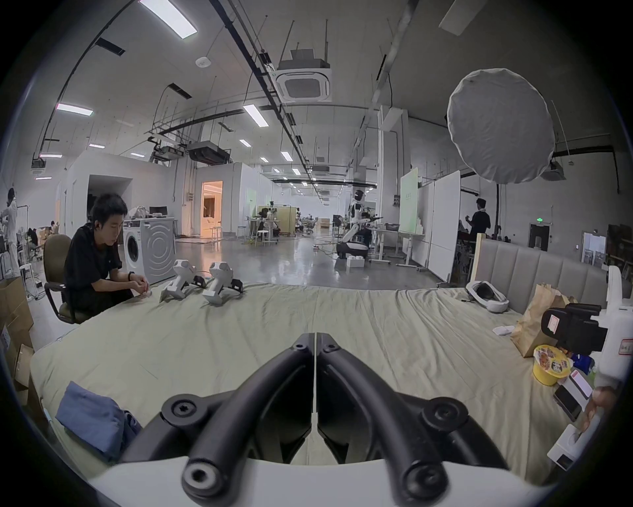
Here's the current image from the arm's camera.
- Any idea how far the point at 224,379 is from the point at 164,305, in m? Number only.
= 0.53
- Any idea how far the point at 434,162 is from the point at 432,231, in m? Number only.
= 4.58
- Any idea how far the point at 196,186 is from the point at 178,186, in m? Number only.
= 0.83
- Which is the more distant of the point at 196,186 and the point at 164,305?
= point at 196,186
